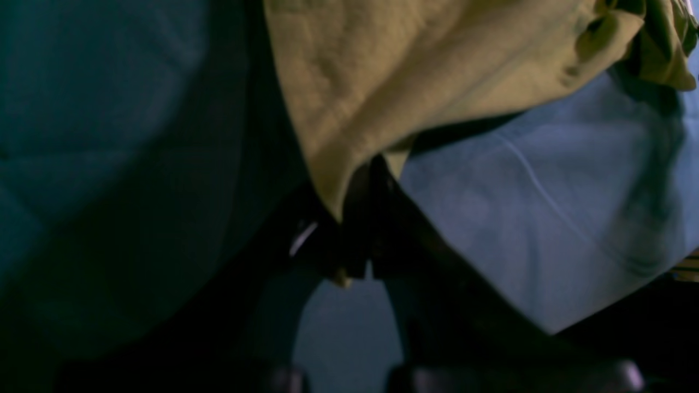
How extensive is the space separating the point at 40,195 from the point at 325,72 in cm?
13.9

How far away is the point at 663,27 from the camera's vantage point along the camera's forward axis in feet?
0.896

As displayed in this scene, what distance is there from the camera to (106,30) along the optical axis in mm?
138

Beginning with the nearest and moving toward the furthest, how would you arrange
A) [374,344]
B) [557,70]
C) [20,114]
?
[20,114] → [374,344] → [557,70]

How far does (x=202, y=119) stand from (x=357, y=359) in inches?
6.25

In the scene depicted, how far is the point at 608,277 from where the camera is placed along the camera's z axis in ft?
0.881

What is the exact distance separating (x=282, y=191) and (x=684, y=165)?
1.470ft

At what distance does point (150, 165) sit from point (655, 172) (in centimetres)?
44.5

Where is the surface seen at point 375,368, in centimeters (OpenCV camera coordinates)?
(1.2, 10.2, 17.9)

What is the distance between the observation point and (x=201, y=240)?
148 millimetres

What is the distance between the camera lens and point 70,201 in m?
0.129

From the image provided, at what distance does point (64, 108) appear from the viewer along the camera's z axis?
0.130 metres

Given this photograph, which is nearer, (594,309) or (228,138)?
(228,138)

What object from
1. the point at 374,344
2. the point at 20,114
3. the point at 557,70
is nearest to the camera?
the point at 20,114

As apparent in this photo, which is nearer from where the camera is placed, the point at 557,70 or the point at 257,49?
the point at 257,49

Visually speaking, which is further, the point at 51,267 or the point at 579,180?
the point at 579,180

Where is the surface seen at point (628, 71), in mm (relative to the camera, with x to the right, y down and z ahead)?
(278, -131, 298)

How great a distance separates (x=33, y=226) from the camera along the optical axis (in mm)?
124

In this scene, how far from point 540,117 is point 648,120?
6.57 inches

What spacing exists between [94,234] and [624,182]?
410 millimetres

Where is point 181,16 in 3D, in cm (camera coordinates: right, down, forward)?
(-8.9, -9.3, 15.0)

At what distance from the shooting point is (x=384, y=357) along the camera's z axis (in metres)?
0.181

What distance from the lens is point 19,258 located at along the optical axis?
0.398ft
